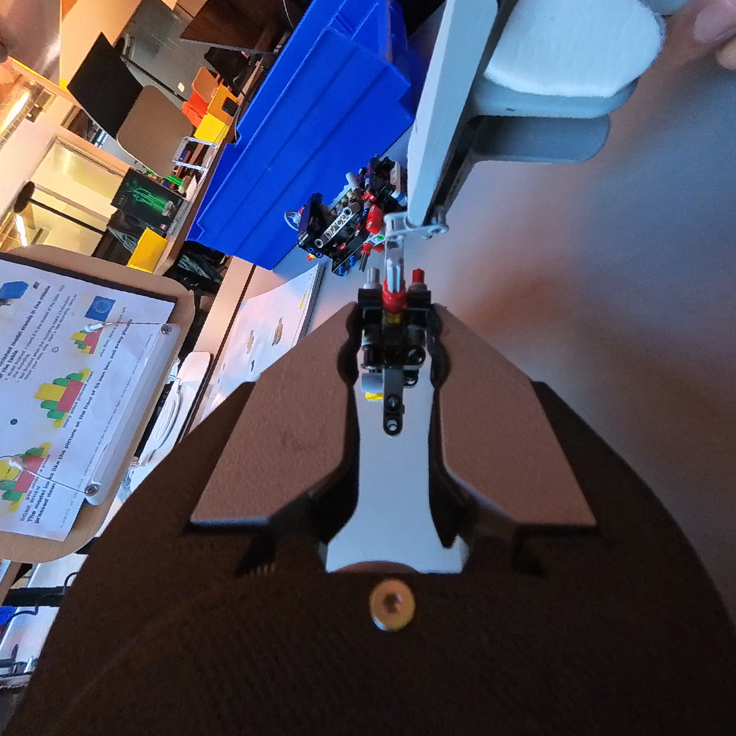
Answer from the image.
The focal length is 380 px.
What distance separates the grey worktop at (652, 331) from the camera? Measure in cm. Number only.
12.5
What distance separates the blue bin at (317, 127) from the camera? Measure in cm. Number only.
33.0
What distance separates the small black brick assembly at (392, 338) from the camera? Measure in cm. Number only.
12.7
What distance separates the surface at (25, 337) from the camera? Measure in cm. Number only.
47.5
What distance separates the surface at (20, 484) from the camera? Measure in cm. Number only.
43.7
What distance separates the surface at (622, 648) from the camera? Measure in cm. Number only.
4.6
